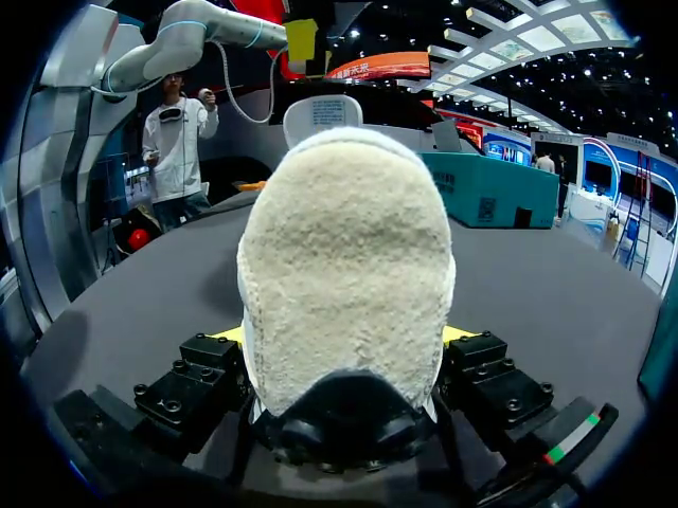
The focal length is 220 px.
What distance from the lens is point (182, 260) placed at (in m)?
0.255

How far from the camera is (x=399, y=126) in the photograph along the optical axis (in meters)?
2.311

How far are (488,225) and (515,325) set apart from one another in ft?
0.981

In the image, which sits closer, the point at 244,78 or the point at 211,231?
the point at 211,231

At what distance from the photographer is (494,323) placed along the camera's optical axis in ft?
0.481

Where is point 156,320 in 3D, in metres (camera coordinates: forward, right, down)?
(0.144, -0.168, 0.068)

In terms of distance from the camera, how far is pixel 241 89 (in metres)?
2.099

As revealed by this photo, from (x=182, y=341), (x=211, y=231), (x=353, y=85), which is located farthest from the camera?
(x=353, y=85)

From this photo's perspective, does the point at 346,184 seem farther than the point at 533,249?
No

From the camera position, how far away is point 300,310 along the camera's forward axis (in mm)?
55

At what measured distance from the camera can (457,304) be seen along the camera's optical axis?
6.96 inches

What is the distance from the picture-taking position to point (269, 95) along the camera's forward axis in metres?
2.134

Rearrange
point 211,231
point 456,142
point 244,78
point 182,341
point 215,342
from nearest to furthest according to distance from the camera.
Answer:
1. point 215,342
2. point 182,341
3. point 211,231
4. point 456,142
5. point 244,78

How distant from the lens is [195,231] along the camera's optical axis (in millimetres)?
372

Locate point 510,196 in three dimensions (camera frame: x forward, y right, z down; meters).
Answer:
(0.353, 0.342, -0.098)

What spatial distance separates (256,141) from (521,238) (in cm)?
267.9

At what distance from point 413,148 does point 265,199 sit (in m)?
2.745

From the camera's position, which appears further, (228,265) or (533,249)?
(533,249)

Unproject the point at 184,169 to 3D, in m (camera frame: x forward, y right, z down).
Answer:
(1.143, -1.015, -0.487)

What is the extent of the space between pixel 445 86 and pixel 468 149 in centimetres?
306.3

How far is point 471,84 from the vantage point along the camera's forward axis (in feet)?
12.395

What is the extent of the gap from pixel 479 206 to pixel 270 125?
2548 millimetres

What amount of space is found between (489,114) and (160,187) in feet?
21.181
